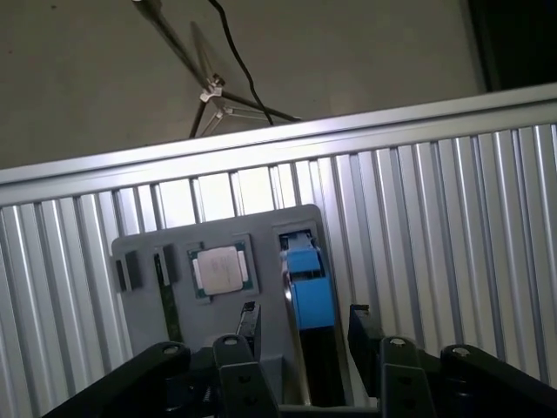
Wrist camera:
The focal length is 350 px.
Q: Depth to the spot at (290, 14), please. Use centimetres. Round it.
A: Around 114 centimetres.
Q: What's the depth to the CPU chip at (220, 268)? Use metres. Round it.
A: Its depth is about 0.32 metres.
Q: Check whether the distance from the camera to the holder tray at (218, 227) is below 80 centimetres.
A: Yes
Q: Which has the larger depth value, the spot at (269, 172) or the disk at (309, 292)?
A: The spot at (269, 172), I'd say.
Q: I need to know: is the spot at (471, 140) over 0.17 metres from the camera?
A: Yes
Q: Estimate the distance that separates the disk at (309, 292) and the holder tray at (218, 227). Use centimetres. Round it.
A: I'd say 17 centimetres.
